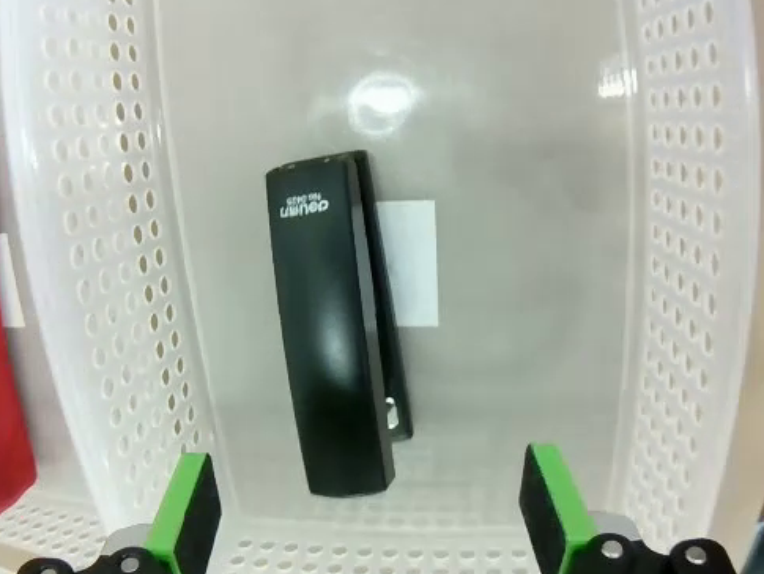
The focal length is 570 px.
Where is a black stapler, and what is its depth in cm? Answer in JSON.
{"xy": [337, 341], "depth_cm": 17.8}
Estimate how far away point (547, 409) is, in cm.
22.5
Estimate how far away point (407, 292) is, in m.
0.222
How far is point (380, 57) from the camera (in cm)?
19.7
